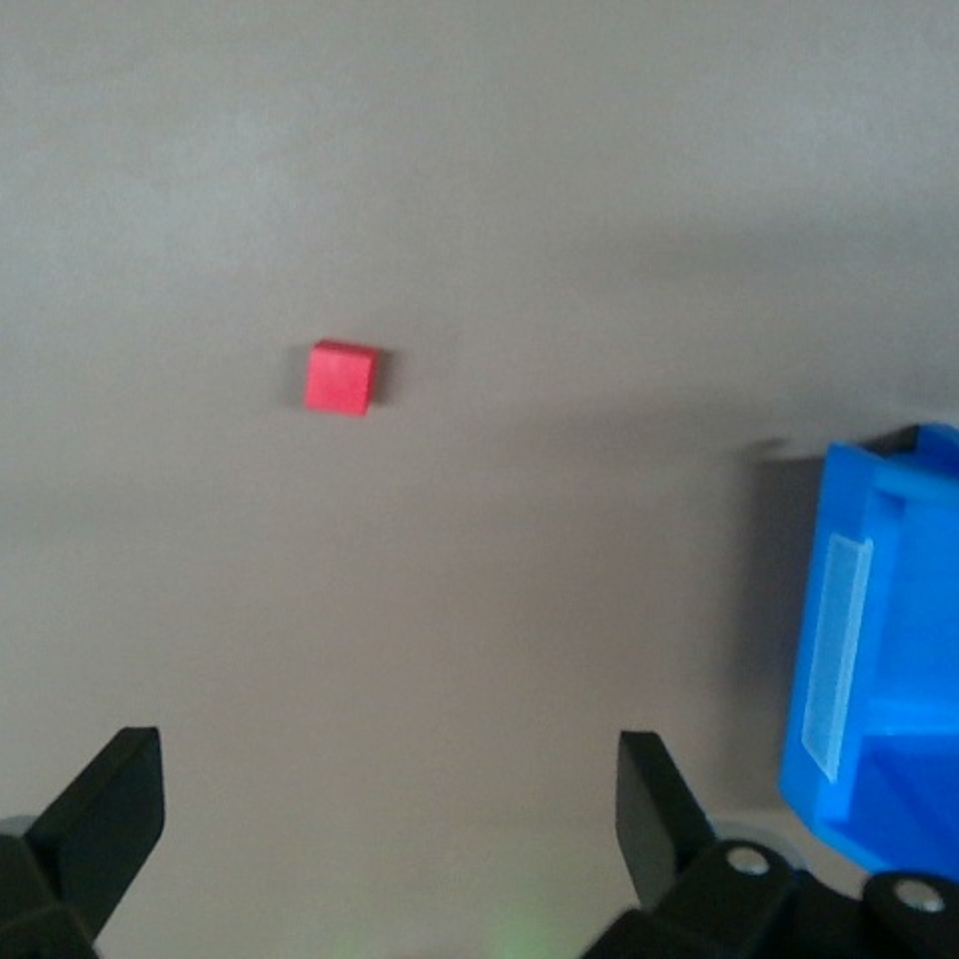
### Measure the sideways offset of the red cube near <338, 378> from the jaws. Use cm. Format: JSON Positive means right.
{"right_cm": -4.5}

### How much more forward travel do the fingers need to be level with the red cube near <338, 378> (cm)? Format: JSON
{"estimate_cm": 26.5}

